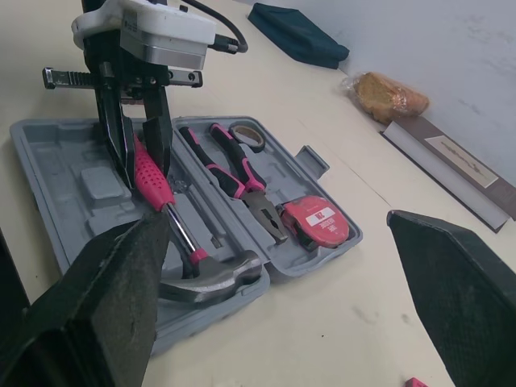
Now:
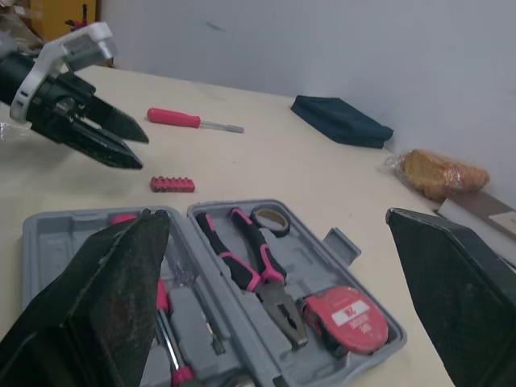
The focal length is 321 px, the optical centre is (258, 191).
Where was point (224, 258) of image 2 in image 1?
[211, 169]
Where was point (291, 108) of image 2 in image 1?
[248, 17]
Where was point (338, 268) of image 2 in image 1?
[308, 181]
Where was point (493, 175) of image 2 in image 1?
[432, 101]
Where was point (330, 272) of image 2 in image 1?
[302, 184]
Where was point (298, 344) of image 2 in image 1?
[280, 240]
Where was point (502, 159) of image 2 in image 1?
[441, 88]
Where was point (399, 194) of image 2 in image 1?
[352, 117]
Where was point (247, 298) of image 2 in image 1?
[236, 204]
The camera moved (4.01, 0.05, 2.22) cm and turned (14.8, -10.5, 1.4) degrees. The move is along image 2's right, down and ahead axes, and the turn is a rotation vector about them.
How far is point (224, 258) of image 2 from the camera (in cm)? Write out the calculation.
In image 1: (211, 169)
Lens distortion: small
Corrected for the turn = (211, 169) rotated by (-14.8, 10.5, -1.4) degrees = (271, 253)
Disparity in x = 271 - 224 = 47 px
Pixels from centre = 271 - 258 = 13 px
Depth = (focal length · move right - pixels from centre · move ahead) / disparity = (321 · 4.01 - 13 · 2.22) / 47 = (1287.21 - 28.86) / 47 = 1258.35 / 47 = 26.8 cm
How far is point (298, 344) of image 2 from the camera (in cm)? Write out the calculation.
In image 1: (280, 240)
Lens distortion: small
Corrected for the turn = (280, 240) rotated by (-14.8, 10.5, -1.4) degrees = (348, 332)
Disparity in x = 348 - 298 = 50 px
Pixels from centre = 348 - 258 = 90 px
Depth = (focal length · move right - pixels from centre · move ahead) / disparity = (321 · 4.01 - 90 · 2.22) / 50 = (1287.21 - 199.8) / 50 = 1087.41 / 50 = 21.7 cm
